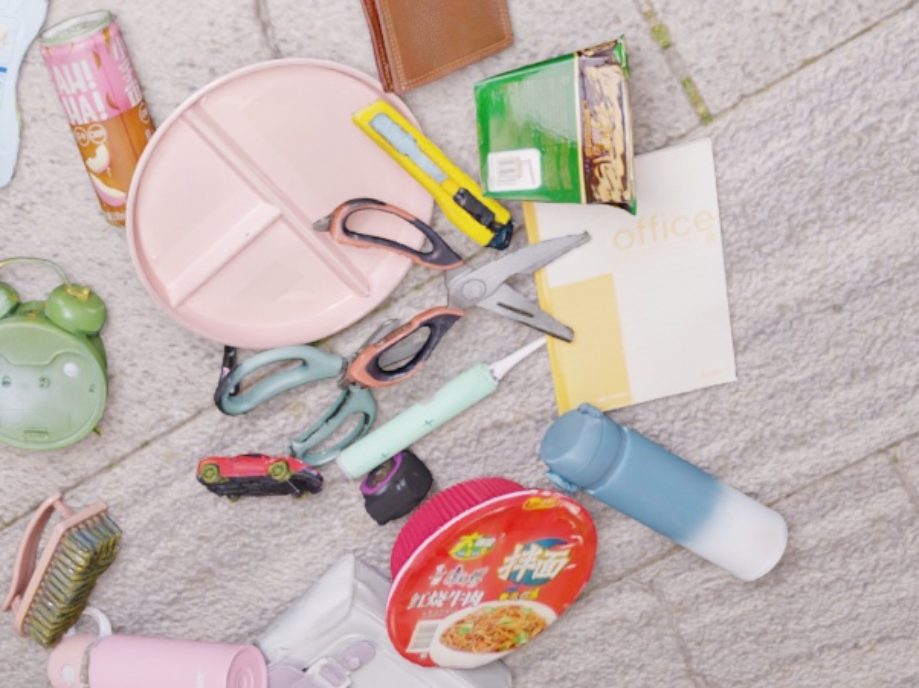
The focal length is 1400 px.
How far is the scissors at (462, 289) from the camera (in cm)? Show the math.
Opposite edges: (328, 234), (588, 235)
True size across the view ≈ 19.4 cm
Size in the image = √((588 - 328)² + (235 - 234)²) = 260 px
Distance from the camera = focal length · true size / size in the image = 1400 · 19.4 / 260 = 104.5 cm
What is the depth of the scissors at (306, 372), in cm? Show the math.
Opposite edges: (222, 352), (402, 320)
True size across the view ≈ 14.3 cm
Size in the image = √((402 - 222)² + (352 - 320)²) = 183 px
Distance from the camera = focal length · true size / size in the image = 1400 · 14.3 / 183 = 109.4 cm
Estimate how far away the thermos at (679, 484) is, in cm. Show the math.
Opposite edges: (548, 429), (777, 562)
True size across the view ≈ 21.4 cm
Size in the image = √((777 - 548)² + (562 - 429)²) = 265 px
Distance from the camera = focal length · true size / size in the image = 1400 · 21.4 / 265 = 113.1 cm
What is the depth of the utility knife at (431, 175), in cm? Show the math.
Opposite edges: (360, 109), (509, 243)
True size across the view ≈ 14.2 cm
Size in the image = √((509 - 360)² + (243 - 109)²) = 200 px
Distance from the camera = focal length · true size / size in the image = 1400 · 14.2 / 200 = 99.4 cm
